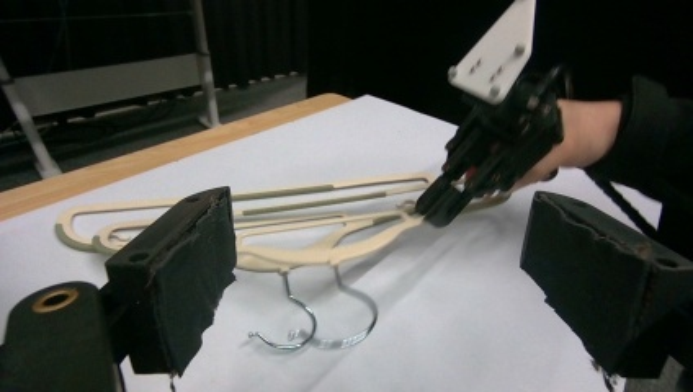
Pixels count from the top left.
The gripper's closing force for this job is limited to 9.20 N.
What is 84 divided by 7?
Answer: It is 12.
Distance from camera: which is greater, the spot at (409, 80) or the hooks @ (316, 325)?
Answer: The spot at (409, 80).
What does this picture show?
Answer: A hand with a black gripper-like device is handling cream-coloured clothes hangers on a white tabletop, seen from between a gripper's dark jaws.
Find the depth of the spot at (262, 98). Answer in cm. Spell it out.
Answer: Two hundred thirty-six centimetres.
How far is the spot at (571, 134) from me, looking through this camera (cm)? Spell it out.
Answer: Thirty centimetres.
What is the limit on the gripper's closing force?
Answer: The closing force is limited to 9.20 N.
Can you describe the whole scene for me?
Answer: Cream-coloured clothes hangers with metal hooks lie on a white surface with a wooden edge. A person's hand with a black device is reaching in from the right and touching the hangers, while dark gripper jaws frame the view in front. The background is dark, with a pale metal frame standing at the upper left.
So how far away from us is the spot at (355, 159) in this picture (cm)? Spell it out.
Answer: Fifty centimetres.
